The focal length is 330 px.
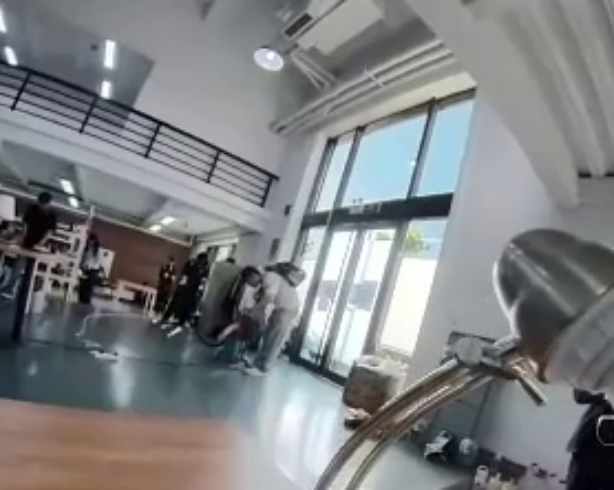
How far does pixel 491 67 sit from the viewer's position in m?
1.64

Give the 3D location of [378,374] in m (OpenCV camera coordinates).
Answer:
(0.756, 1.357, 3.284)

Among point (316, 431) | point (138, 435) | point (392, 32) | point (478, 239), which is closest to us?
point (138, 435)

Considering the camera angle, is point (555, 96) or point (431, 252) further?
point (431, 252)

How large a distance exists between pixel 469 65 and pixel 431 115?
133.88 inches

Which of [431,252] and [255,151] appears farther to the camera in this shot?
[255,151]

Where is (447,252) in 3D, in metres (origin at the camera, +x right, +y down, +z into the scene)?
(1.463, 0.041, 3.352)

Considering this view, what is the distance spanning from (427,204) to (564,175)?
2.05 m

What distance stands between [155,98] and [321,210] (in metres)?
3.73

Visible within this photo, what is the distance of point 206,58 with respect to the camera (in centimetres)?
641.2

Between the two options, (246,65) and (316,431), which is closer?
(316,431)

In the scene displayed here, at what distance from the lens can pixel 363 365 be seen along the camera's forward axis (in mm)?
3452

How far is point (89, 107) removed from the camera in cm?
554.5

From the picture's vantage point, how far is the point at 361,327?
443.0 cm

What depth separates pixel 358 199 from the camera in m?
5.48

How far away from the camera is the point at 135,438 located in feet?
2.16

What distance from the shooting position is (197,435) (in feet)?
2.50

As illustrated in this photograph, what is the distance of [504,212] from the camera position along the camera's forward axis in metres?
2.98

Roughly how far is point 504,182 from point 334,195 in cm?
327.3

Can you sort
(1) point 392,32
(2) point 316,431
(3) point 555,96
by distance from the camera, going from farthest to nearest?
(1) point 392,32 > (2) point 316,431 > (3) point 555,96

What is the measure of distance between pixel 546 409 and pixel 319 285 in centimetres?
394.7

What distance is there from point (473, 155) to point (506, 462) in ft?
10.37

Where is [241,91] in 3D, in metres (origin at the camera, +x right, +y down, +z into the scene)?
(-1.332, -3.140, 6.841)
